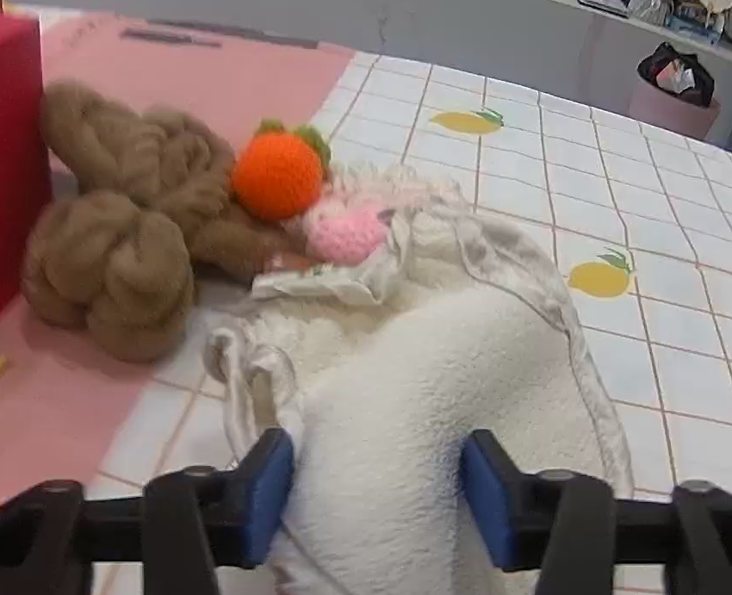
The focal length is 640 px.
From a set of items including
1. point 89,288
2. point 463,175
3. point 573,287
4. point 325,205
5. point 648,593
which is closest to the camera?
point 648,593

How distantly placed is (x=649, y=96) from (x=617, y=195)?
1020 mm

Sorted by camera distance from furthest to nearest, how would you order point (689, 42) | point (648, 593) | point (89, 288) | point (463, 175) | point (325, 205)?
1. point (689, 42)
2. point (463, 175)
3. point (325, 205)
4. point (89, 288)
5. point (648, 593)

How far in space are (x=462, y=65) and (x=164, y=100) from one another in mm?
1358

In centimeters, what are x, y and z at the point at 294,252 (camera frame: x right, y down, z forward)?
(-3.1, -2.0, 28.3)

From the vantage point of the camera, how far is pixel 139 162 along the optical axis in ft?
0.810

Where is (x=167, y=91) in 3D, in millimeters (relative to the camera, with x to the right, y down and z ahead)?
(-145, -149, 438)

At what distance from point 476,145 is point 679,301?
0.597 ft

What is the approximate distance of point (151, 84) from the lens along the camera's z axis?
0.443 metres

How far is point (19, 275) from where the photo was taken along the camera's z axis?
0.806 ft

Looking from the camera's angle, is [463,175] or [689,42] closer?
[463,175]

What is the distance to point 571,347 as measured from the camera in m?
0.158

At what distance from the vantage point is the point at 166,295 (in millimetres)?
224

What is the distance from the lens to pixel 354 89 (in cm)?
48.6

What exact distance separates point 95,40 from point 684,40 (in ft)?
4.929

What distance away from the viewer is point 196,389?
0.236m

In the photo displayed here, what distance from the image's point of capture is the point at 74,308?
22.5cm

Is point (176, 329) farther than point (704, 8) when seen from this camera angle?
No

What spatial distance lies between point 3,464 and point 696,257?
390 mm

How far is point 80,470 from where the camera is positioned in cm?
19.8

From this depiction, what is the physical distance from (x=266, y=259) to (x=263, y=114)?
19.0 cm

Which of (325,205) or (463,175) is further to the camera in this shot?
(463,175)

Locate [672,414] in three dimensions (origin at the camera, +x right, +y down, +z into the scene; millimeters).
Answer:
(138, 53, 265)
